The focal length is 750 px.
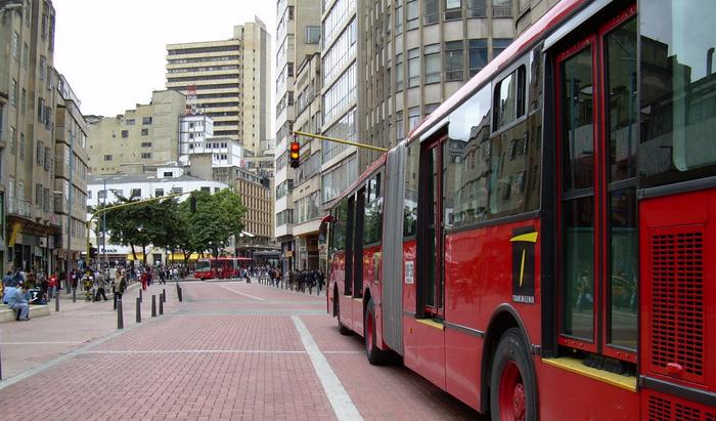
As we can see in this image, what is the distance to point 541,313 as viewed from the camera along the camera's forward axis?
511cm

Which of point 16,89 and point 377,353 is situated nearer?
point 377,353

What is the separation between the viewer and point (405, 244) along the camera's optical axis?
9.62m

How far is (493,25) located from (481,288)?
3587 cm

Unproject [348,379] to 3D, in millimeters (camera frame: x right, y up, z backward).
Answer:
(-144, -2499, -11078)

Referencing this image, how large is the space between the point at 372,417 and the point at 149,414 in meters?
2.51

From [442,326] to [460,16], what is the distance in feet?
116

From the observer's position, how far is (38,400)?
9.41 metres

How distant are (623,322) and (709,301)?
90cm

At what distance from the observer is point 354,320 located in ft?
49.2

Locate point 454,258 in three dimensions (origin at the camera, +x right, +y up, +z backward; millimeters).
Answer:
(941, -468, -7281)

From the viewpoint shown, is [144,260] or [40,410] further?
[144,260]

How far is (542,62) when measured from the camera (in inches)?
215

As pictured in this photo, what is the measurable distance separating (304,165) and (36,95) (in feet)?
86.1

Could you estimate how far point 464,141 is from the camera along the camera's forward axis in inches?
288

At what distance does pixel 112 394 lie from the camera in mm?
9703

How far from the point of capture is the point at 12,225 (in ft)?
142

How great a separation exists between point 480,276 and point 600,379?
85.5 inches

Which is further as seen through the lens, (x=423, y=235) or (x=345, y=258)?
(x=345, y=258)

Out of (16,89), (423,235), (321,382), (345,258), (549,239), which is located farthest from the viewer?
(16,89)

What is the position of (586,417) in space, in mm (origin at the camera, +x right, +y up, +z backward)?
(1362, -1231, -4457)

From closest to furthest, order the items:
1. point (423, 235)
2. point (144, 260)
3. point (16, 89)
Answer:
point (423, 235)
point (16, 89)
point (144, 260)

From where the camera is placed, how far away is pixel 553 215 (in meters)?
5.14
